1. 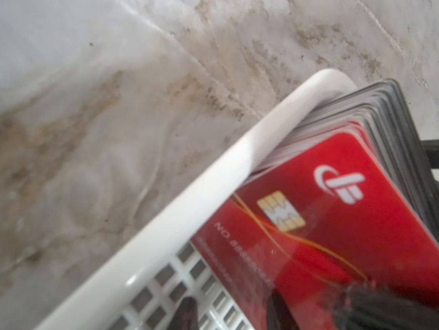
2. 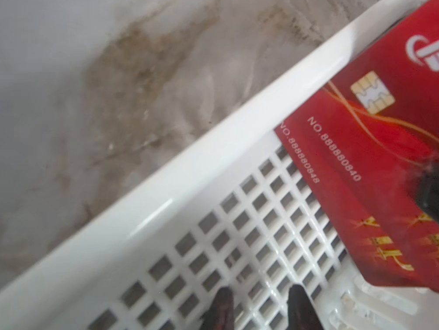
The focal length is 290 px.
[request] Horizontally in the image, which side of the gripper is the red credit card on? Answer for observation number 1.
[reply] right
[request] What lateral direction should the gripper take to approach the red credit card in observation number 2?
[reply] right
